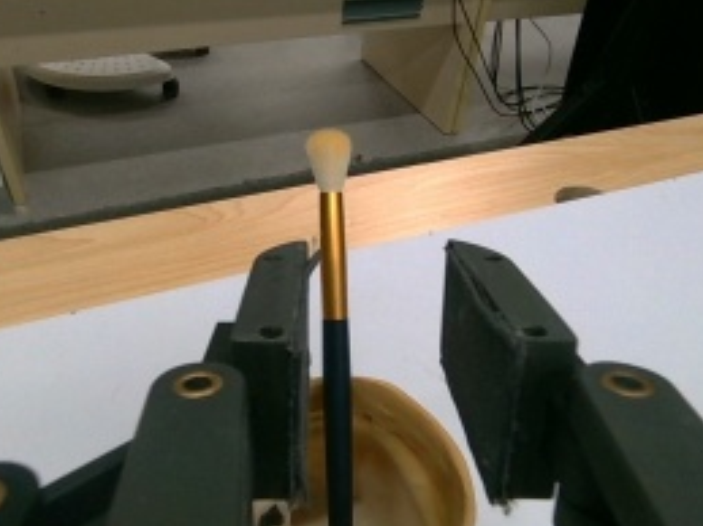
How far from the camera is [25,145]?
1493 millimetres

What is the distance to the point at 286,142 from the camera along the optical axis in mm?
1607

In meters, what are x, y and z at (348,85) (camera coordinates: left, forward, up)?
(0.012, 1.908, 0.576)

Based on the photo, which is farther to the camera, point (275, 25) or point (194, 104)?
point (194, 104)

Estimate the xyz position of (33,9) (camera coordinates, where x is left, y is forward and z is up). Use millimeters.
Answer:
(614, 1095, 491)

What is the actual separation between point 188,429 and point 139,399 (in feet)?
0.665

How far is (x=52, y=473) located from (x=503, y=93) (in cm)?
173.6

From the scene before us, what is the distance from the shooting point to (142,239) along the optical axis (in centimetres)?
35.5

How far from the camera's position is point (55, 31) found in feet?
3.734

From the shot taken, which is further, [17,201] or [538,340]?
[17,201]

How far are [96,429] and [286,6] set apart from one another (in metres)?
1.245

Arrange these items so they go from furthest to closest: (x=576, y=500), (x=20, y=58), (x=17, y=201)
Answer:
(x=17, y=201) → (x=20, y=58) → (x=576, y=500)

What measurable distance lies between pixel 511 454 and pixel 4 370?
0.244 metres

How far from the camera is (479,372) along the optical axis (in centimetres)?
9.3

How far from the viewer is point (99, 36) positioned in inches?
46.49

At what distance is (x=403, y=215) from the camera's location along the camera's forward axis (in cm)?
39.7

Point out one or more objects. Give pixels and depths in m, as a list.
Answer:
- brush [332,340]: 0.131 m

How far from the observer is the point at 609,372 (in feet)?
0.246
